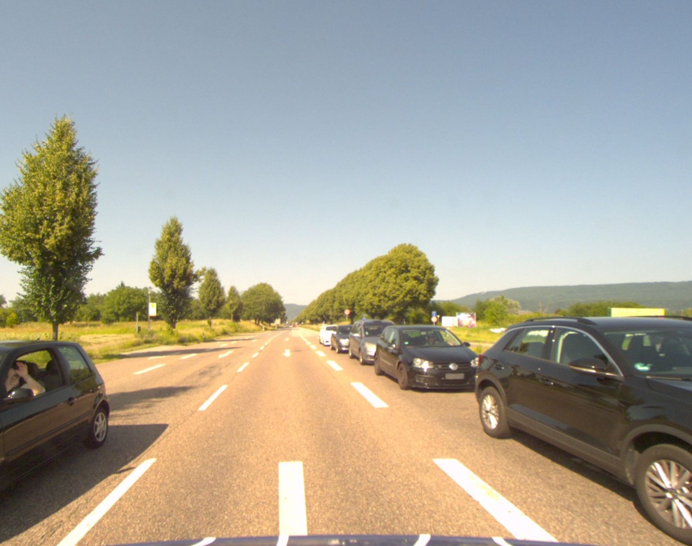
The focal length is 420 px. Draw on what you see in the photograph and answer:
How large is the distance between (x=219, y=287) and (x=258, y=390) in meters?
49.8

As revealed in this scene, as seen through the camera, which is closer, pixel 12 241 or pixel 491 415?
pixel 491 415

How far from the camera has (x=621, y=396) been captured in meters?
3.68

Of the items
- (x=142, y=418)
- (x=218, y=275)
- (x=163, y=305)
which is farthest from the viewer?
(x=218, y=275)

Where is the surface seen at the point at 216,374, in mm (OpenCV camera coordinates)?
(-4306, 3349, 13111)

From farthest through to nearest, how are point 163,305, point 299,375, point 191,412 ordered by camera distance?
point 163,305 > point 299,375 > point 191,412

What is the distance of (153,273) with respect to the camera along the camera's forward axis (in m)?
34.7

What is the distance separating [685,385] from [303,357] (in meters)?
16.2

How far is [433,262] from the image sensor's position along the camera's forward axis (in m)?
80.5

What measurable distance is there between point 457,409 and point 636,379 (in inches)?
147

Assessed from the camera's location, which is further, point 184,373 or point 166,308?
point 166,308

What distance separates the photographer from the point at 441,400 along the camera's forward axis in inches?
345

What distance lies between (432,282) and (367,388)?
244 feet

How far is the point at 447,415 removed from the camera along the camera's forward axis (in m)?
7.46

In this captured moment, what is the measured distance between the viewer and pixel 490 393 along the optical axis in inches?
220

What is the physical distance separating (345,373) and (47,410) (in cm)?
1007

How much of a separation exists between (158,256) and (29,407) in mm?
36882

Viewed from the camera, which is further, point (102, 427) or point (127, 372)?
point (127, 372)

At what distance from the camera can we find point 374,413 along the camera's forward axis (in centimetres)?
740

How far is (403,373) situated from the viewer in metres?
9.30

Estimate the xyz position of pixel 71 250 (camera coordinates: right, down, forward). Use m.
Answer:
(-12.15, -1.08, 17.14)

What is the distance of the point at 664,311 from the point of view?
33.6 meters

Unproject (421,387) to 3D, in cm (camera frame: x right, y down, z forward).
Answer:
(155, 242, 888)
